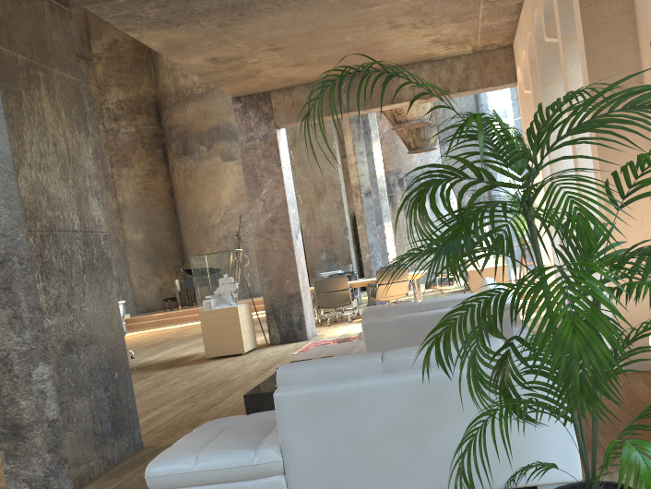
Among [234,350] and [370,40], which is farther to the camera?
[234,350]

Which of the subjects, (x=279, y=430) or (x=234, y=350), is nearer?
(x=279, y=430)

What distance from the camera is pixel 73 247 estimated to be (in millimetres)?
5530

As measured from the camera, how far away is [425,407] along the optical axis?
3.63 metres

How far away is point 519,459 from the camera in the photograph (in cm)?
356

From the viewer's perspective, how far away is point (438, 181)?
2.89 m

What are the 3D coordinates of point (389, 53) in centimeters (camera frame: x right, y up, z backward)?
(88, 259, -1139)

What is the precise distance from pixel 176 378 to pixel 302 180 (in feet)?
33.1

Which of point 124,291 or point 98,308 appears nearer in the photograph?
point 98,308

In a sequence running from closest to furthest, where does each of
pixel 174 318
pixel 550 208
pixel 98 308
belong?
pixel 550 208, pixel 98 308, pixel 174 318

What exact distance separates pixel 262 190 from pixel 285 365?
29.1 ft

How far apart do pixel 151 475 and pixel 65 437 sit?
1381mm

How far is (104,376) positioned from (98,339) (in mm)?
262

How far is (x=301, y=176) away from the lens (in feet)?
64.4

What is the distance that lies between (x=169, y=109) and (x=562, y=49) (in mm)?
21866

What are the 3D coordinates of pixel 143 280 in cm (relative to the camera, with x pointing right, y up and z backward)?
(-616, -122, -2761)

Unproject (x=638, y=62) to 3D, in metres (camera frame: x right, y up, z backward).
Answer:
(2.30, 1.33, -6.04)

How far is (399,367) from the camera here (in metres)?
3.78

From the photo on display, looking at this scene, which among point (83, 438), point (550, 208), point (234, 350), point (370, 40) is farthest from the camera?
point (234, 350)

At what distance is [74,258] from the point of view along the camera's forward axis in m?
5.52

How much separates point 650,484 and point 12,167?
4.09m

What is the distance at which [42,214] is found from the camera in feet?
17.1

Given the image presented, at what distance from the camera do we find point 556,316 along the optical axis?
223 cm
